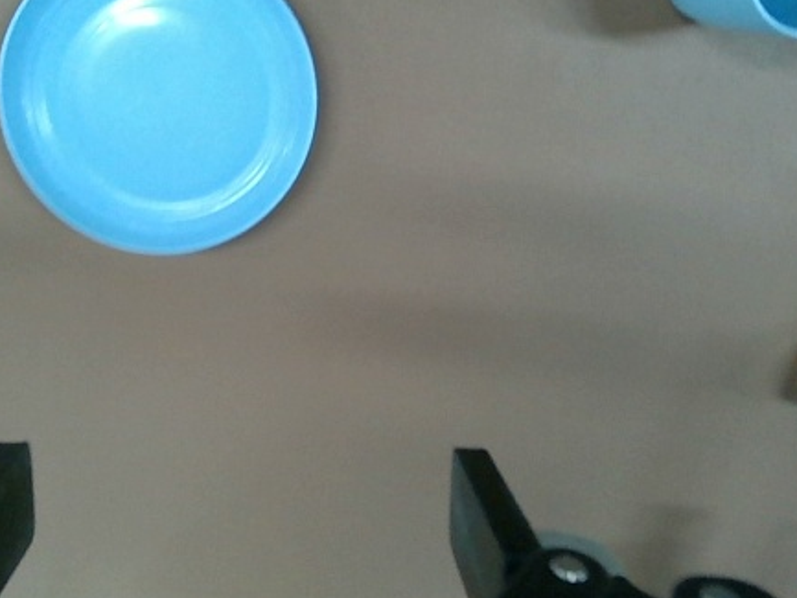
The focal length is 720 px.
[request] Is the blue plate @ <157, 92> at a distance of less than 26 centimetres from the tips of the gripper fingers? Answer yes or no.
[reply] No.
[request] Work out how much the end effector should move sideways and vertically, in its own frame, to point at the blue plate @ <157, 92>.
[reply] 7.6 centimetres to the left, then 9.7 centimetres up.
